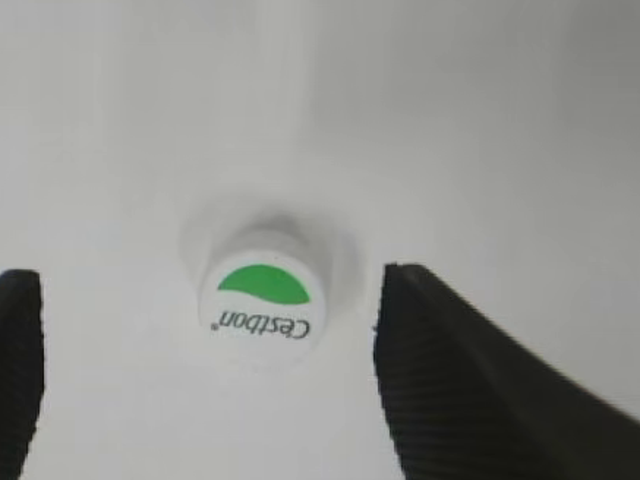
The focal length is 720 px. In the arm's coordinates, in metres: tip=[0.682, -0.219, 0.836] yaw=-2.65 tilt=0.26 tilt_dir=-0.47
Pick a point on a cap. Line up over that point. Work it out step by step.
Cap: at (265, 293)
Spot straight below the gripper: (237, 241)
Gap right in the image ≈ 0.007 m
Gap up in the image ≈ -0.012 m
Image right, in the arm's axes = (cos(yaw), sin(yaw)) = (cos(-2.65), sin(-2.65)) = (-0.882, -0.472)
Image up, in the arm's axes = (-sin(yaw), cos(yaw)) = (0.472, -0.882)
Move = gap right * image right + gap up * image up = 0.007 * (-0.882, -0.472) + (-0.012) * (0.472, -0.882) = (-0.012, 0.007) m
Goal = tip + move = (0.682, -0.219) + (-0.012, 0.007) = (0.670, -0.212) m
Distance to move = sqrt((-0.012)^2 + 0.007^2) = 0.014 m
Lined up before moving (within 0.02 m)? 0.014 < 0.02, so yes
